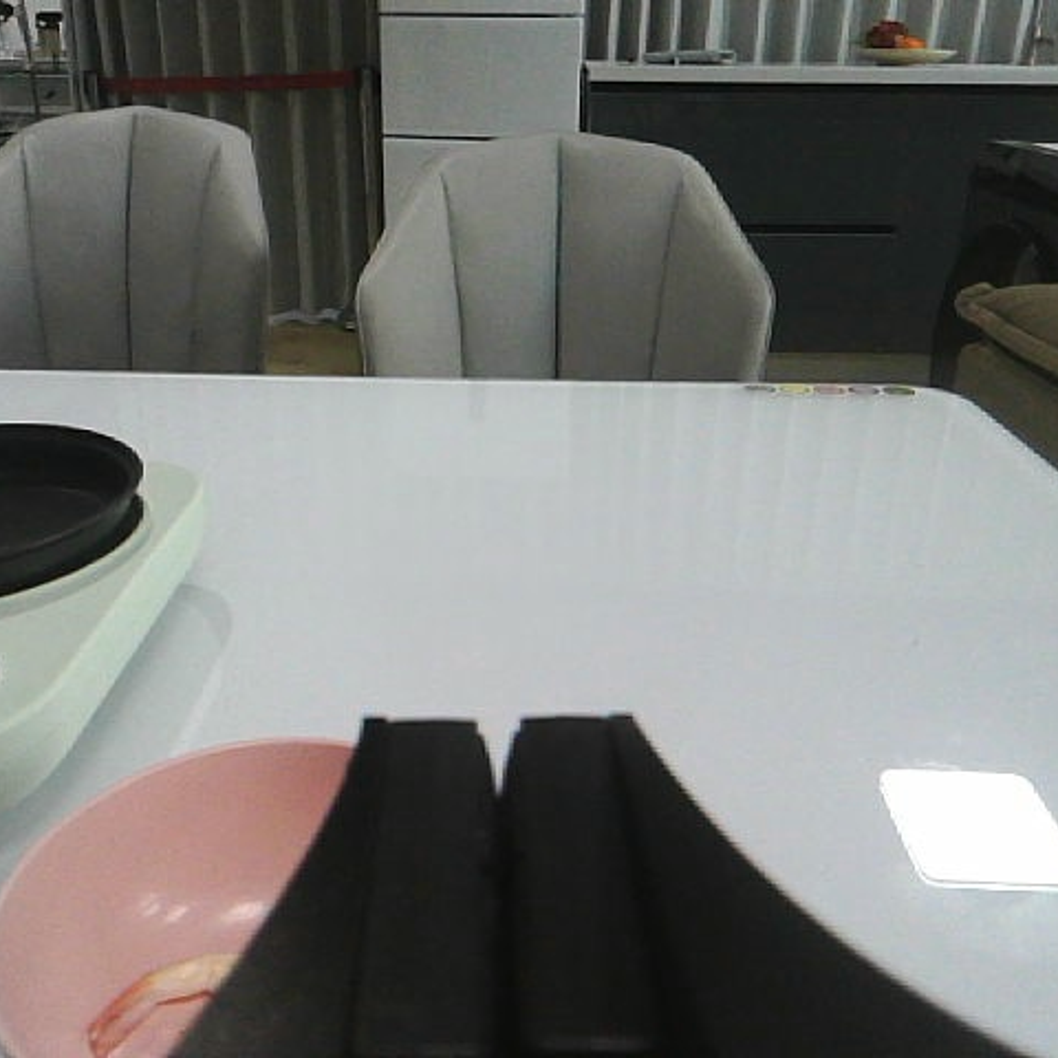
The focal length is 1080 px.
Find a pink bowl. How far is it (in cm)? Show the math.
Location: (168, 869)
Edge pixels: (105, 794), (213, 950)
Apparent size = sqrt((213 - 105)**2 + (950 - 794)**2) = 190 px
True size ~ 5.7 cm
Distance = focal length * true size / apparent size = 1080 * 5.7 / 190 = 32.4 cm
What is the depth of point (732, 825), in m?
0.406
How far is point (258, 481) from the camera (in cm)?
70.8
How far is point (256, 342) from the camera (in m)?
1.540
